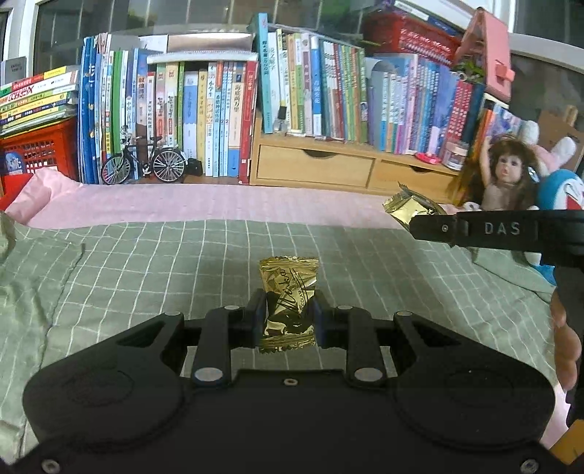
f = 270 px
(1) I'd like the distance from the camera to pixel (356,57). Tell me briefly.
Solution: The camera sees pixel (356,57) at a depth of 466 mm.
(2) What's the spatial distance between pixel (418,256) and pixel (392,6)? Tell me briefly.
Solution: The Euclidean distance from pixel (418,256) to pixel (392,6) measures 516 mm.
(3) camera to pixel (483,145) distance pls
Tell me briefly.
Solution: From the lens, pixel (483,145) is about 483 mm away.
